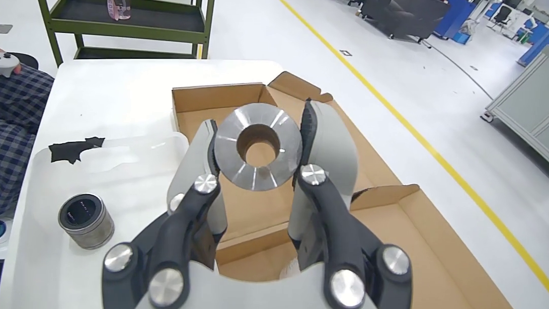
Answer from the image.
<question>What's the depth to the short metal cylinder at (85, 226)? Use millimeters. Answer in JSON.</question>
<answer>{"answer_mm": 286}</answer>
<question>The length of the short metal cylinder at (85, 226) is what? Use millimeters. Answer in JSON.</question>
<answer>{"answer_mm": 78}</answer>
